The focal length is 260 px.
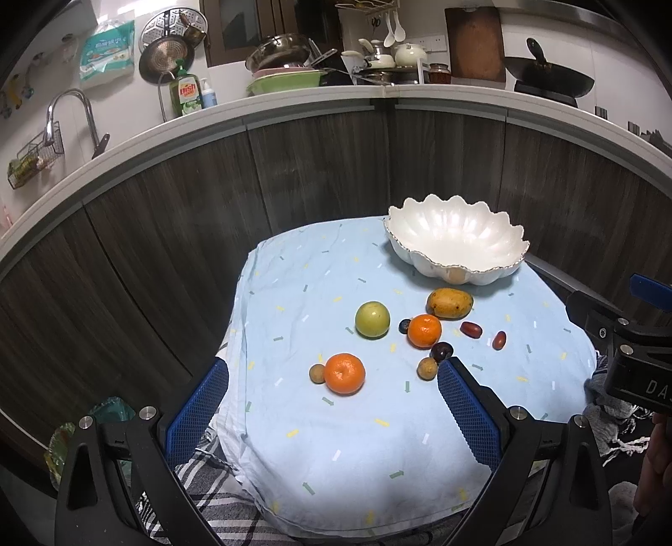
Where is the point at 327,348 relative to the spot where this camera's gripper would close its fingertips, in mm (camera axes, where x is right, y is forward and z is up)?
(-7, 212, -51)

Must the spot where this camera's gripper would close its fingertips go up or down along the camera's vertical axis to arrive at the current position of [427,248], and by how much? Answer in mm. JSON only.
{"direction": "up", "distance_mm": 109}

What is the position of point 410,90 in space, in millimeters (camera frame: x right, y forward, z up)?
(208, 531, 529)

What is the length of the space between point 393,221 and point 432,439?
15.60 inches

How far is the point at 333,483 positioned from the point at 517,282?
43.2cm

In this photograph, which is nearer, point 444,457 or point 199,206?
point 444,457

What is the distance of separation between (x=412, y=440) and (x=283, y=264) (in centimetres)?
38.7

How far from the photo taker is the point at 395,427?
0.24m

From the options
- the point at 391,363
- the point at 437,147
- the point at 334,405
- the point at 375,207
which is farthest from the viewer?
the point at 375,207

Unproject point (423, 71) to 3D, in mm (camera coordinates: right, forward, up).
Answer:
(391, 779, 922)

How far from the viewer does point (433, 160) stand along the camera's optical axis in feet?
2.08

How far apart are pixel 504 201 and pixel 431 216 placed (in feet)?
0.70

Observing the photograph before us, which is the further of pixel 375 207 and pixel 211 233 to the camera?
pixel 375 207

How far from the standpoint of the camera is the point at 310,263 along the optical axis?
0.50m

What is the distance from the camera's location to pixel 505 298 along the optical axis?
36.2 centimetres

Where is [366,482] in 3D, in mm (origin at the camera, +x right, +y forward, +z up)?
(33, 201, -196)

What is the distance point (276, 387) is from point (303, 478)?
121mm

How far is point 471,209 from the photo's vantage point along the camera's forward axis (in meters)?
0.51

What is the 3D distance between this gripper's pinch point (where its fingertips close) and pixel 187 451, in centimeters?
8.6

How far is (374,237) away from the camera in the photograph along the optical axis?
0.55 meters

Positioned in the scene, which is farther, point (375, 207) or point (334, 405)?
point (375, 207)

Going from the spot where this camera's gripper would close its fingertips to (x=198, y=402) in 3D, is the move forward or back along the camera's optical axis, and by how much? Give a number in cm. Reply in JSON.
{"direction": "back", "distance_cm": 5.4}

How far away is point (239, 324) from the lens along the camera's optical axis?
388mm

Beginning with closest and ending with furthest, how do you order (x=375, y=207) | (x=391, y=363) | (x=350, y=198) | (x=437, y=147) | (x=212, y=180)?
(x=391, y=363) → (x=212, y=180) → (x=437, y=147) → (x=350, y=198) → (x=375, y=207)

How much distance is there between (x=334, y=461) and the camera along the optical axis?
22.3 cm

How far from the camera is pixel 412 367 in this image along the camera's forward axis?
30.2 cm

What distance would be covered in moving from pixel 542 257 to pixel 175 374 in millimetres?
1072
